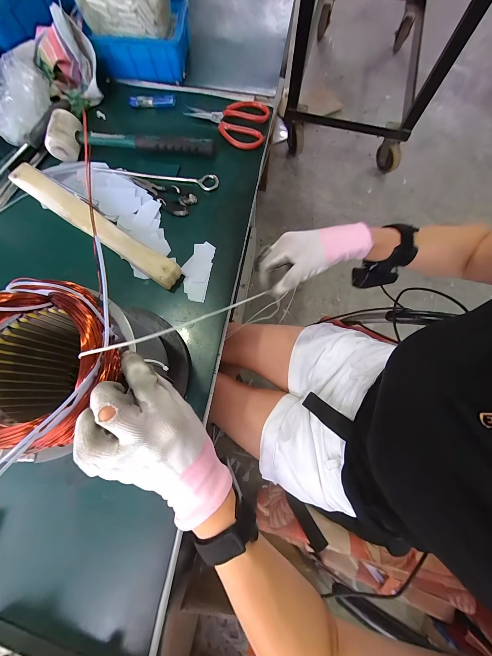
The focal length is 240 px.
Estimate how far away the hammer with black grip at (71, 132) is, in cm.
42.8
